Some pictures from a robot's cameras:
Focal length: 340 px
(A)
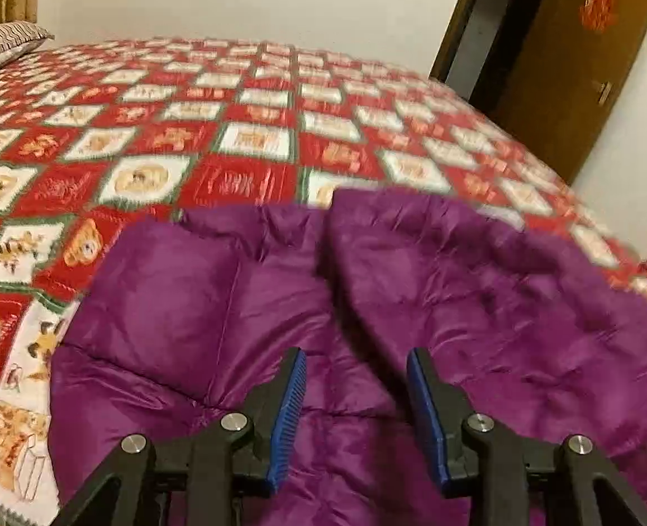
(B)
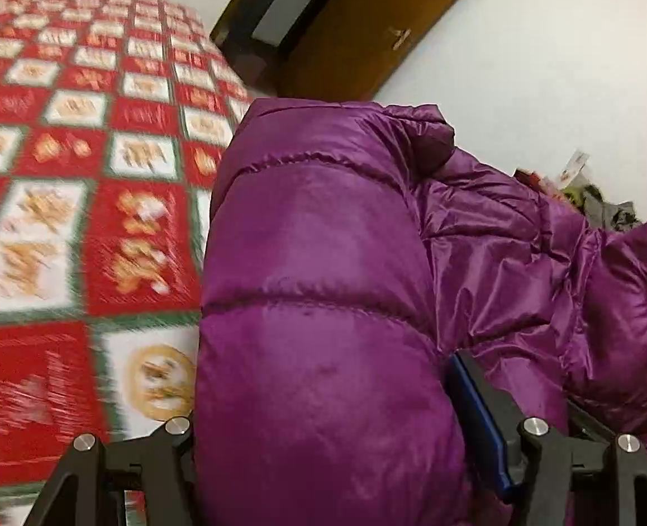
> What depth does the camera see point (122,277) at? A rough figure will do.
259 mm.
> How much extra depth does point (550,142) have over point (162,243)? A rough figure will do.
1021 mm.
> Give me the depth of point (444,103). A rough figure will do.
1753 mm.
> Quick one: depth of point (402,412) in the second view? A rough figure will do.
77 mm.
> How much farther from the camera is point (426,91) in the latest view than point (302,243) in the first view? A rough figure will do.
1592 mm.
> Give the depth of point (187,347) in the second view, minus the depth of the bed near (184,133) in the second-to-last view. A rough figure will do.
-107 mm.
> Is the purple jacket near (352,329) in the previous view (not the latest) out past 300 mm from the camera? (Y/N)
N.
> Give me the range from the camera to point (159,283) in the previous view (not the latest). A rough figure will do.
160 mm.
